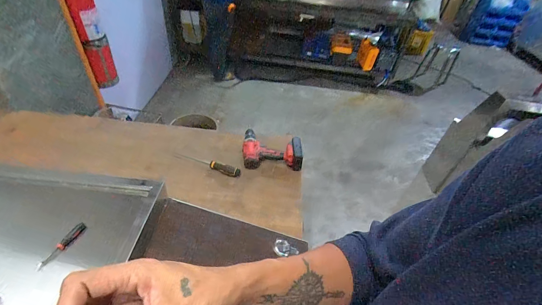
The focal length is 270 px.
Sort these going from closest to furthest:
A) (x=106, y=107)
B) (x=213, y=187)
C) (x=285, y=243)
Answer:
(x=285, y=243) < (x=213, y=187) < (x=106, y=107)

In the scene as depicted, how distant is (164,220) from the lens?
0.55 metres

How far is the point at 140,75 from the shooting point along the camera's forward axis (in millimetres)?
1690

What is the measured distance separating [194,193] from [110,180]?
12.56 inches

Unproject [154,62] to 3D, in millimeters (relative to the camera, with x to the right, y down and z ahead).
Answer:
(-698, -542, 1633)

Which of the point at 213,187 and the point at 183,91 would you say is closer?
the point at 213,187

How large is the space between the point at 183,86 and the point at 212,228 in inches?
57.67

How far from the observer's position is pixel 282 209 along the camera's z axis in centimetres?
85.0

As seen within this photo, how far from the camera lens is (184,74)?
1.75m

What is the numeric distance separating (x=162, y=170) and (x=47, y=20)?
86.5 centimetres

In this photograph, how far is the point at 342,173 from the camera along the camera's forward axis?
187.8 centimetres

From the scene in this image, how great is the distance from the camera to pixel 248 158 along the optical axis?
0.92 metres

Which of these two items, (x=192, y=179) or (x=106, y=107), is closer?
(x=192, y=179)

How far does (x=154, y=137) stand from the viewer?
0.96 m

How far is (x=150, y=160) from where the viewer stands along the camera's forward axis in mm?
899

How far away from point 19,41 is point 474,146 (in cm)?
232.1

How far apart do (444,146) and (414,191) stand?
388 mm

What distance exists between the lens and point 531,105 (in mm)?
1583

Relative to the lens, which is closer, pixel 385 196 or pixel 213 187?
pixel 213 187

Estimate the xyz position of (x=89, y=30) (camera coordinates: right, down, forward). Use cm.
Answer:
(-94.3, -63.4, 141.0)

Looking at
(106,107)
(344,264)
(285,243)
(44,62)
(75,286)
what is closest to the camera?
(75,286)

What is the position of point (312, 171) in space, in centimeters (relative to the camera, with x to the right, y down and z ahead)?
(28.5, 13.1, 188.6)

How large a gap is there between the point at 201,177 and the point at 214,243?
13.63 inches
